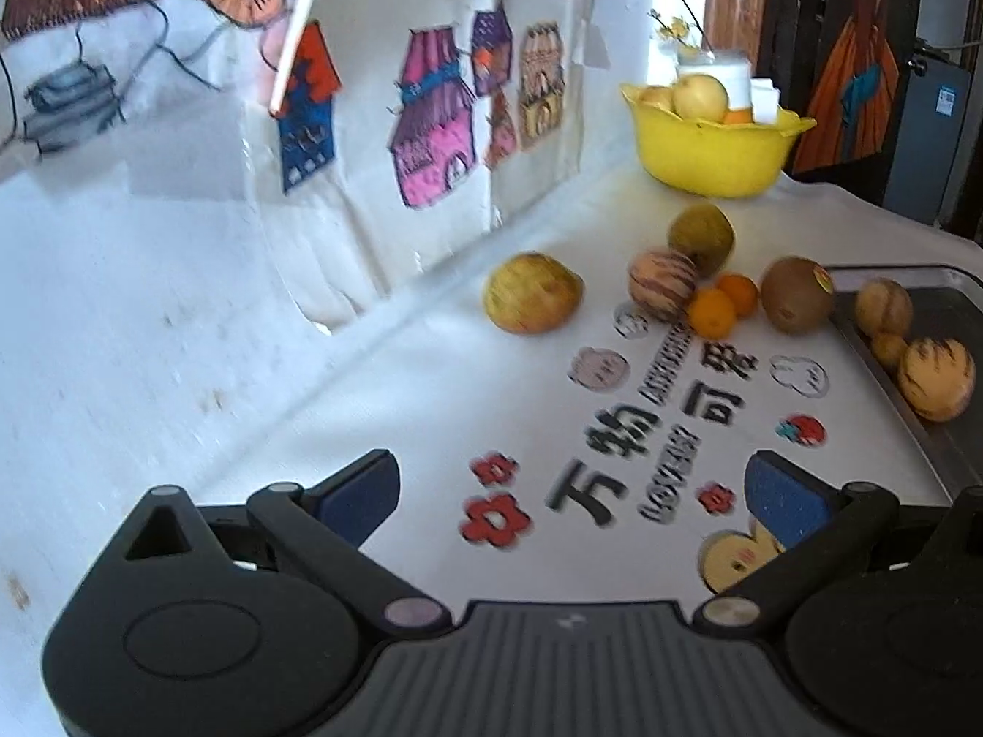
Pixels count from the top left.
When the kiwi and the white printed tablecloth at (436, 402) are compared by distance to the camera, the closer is the white printed tablecloth.
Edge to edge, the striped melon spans 45 millimetres.
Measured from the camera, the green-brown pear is 398 millimetres away.
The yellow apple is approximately 55 millimetres in width.
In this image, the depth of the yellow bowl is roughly 512 millimetres.
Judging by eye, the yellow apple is 317 millimetres from the camera.
